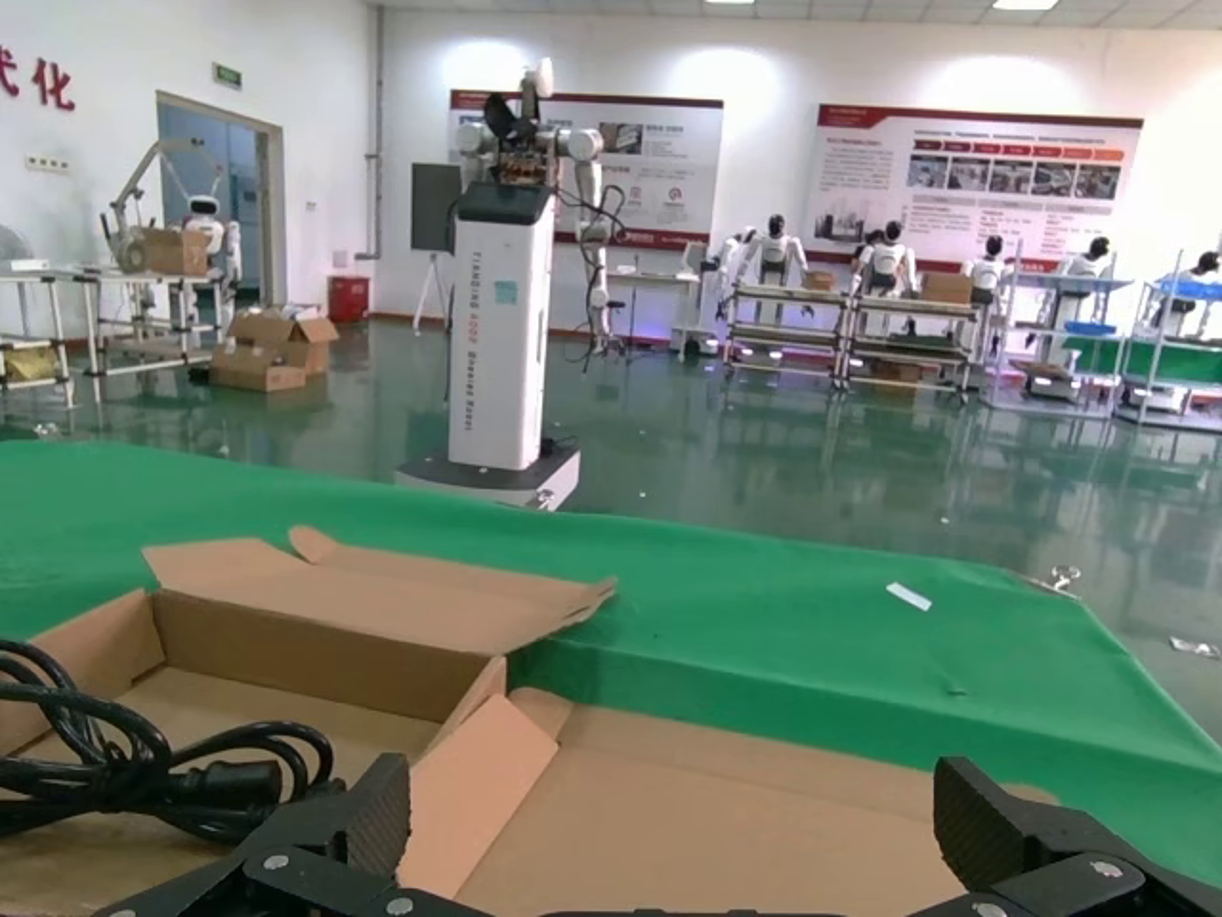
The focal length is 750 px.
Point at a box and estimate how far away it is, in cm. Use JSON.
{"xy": [940, 287], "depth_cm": 575.7}
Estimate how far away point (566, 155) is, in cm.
259.4
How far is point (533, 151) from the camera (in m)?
2.506
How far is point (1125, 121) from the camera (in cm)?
567.8
